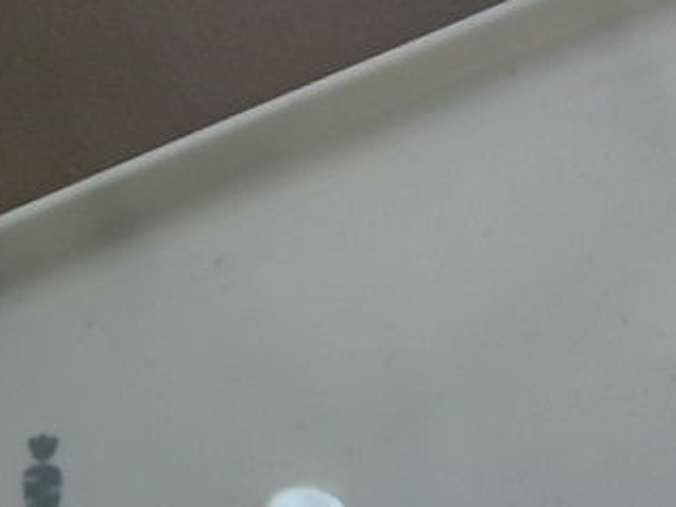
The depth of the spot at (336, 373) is 0.181 meters.
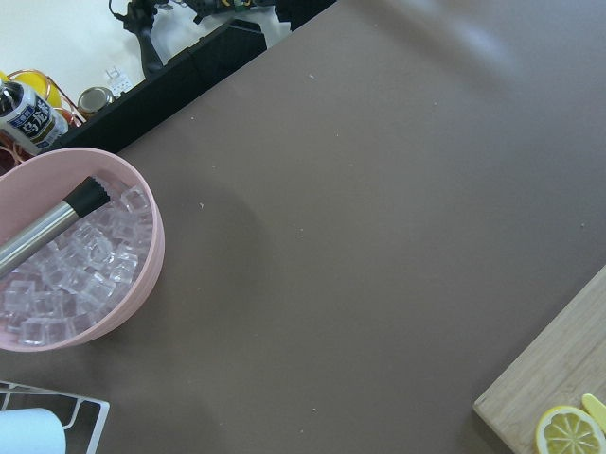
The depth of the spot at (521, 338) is 0.429 meters.
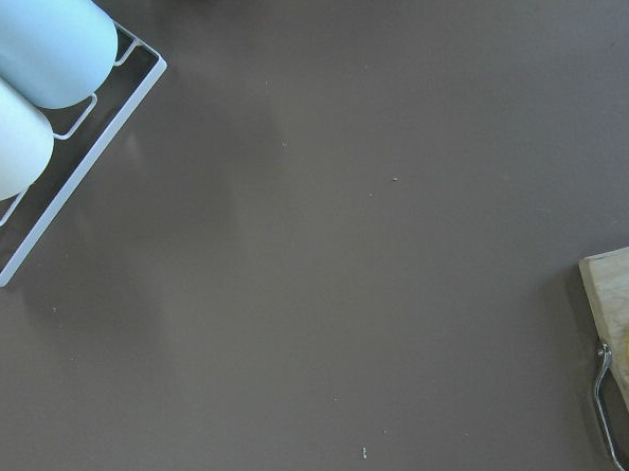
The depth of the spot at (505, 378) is 0.363 meters.
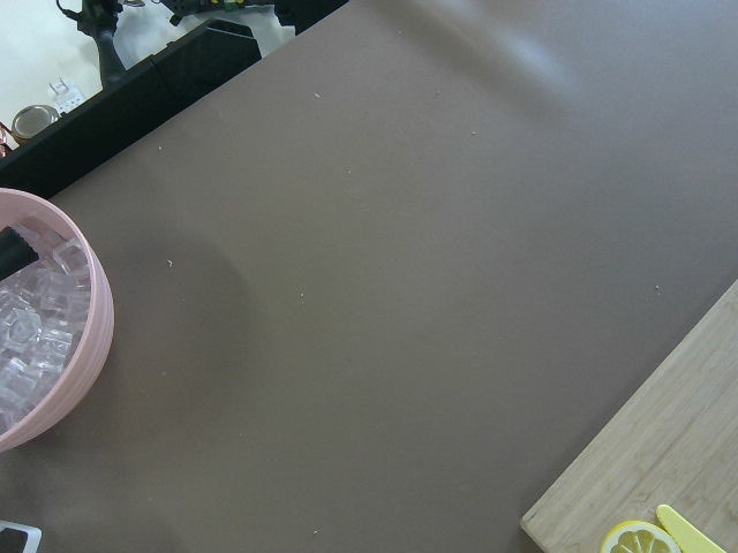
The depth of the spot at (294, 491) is 0.402 meters.
